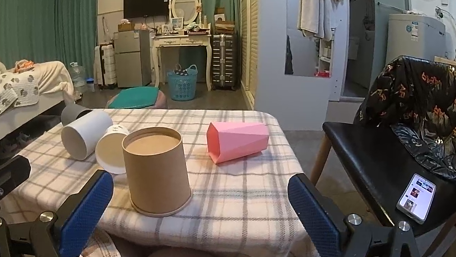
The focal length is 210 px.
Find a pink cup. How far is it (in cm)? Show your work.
Position in the image: (238, 141)
Endpoints: (237, 121), (238, 158)
Span in pixels = sqrt((238 - 237)^2 + (158 - 121)^2) = 37 px
True span ≈ 6.2 cm
Distance = focal length * true span / span in pixels = 210 * 6.2 / 37 = 35.2 cm
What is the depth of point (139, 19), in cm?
283.2
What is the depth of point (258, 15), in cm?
129.5
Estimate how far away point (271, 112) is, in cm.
154.0
